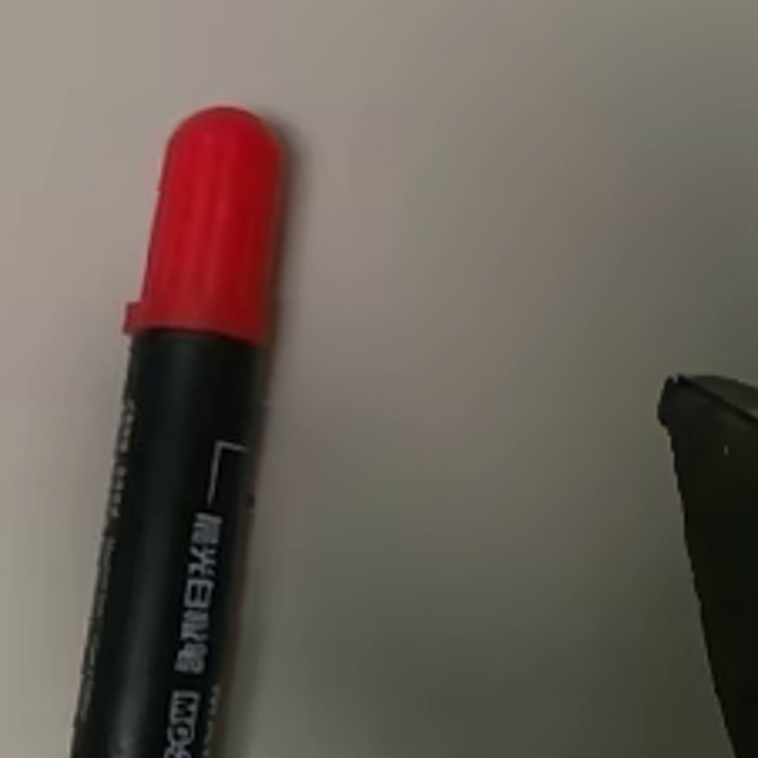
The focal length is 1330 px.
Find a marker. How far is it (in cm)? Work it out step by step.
Location: (196, 327)
Endpoints: (108, 504), (247, 523)
Apparent span = √((247 - 108)² + (523 - 504)²) = 140 px
Real span ≈ 1.9 cm
Distance from the camera = focal length · real span / apparent span = 1330 · 1.9 / 140 = 18.1 cm
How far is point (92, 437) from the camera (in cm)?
19.5
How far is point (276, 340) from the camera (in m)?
0.194
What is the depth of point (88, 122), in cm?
20.1
